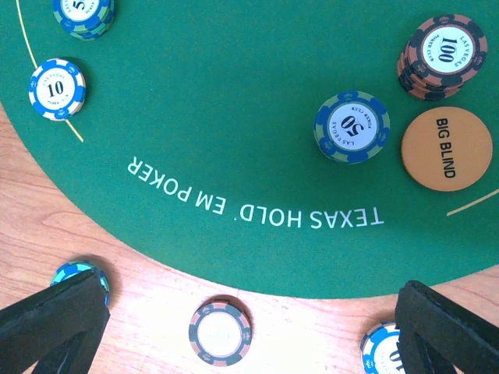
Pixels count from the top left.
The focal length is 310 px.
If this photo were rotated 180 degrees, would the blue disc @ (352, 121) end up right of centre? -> No
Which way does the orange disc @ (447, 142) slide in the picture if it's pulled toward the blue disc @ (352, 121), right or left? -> Left
